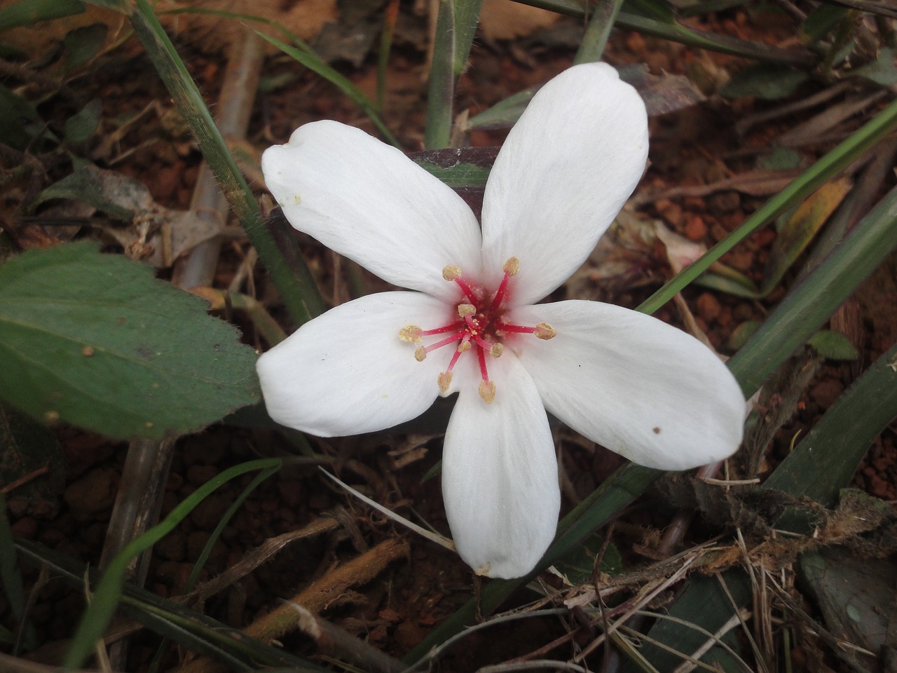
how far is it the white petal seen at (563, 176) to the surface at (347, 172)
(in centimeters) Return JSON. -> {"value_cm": 2}
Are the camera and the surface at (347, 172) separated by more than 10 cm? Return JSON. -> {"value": false}
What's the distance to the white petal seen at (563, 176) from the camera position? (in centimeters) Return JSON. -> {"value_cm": 7}
